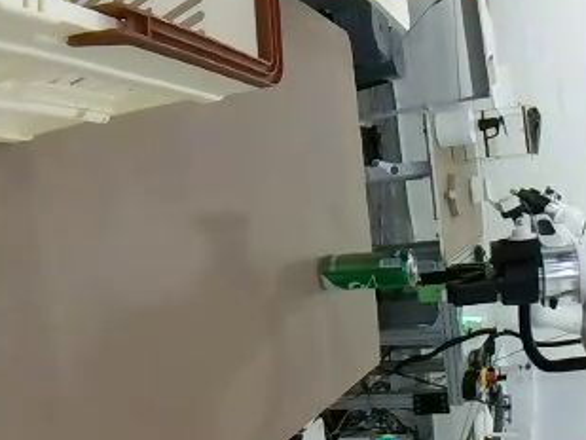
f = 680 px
Q: What is the depth value of the surface at column 253, row 160? I need it in centimetres. No need to be exact.
A: 80 cm
Q: Distance of the surface at column 16, row 82 from the lens? I need it in centimetres. No need to be exact.
A: 32 cm
Q: distance camera the surface at column 408, row 219
I need it in centimetres. No need to be exact.
A: 429 cm
Q: Next: depth of the surface at column 476, row 148 minus depth of the surface at column 148, row 61. I need it in centimetres. No need to be exact.
A: 248 cm
Q: What's the distance from my viewpoint to the surface at column 16, row 408? I need it in centimetres. No need to be exact.
A: 43 cm
Q: Give the depth of the surface at column 57, row 120 relative to the camera. I need it in centimetres. No need to be exact.
A: 41 cm
